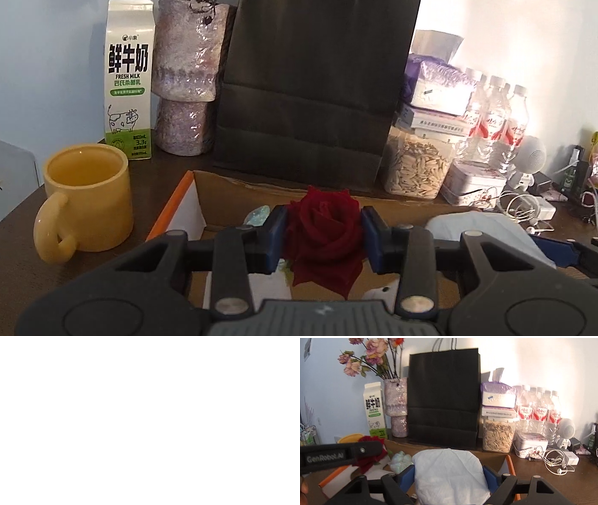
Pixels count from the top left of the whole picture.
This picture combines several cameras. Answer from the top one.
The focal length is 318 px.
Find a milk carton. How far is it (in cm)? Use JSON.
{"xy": [128, 81], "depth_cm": 37.5}
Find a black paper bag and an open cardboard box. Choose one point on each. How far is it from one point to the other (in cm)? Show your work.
Black paper bag: at (319, 73), depth ≈ 44.7 cm
Open cardboard box: at (225, 196), depth ≈ 31.2 cm
Offset in the image plane ≈ 17.8 cm
Depth offset = 44.7 - 31.2 = 13.5 cm
Total distance = sqrt(offset in the image plane^2 + depth offset^2) = sqrt(17.8^2 + 13.5^2) = 22.3 cm
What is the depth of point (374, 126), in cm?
46.7
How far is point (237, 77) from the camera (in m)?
0.44
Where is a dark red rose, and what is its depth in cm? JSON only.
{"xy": [322, 234], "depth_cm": 13.6}
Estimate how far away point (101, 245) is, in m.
0.24
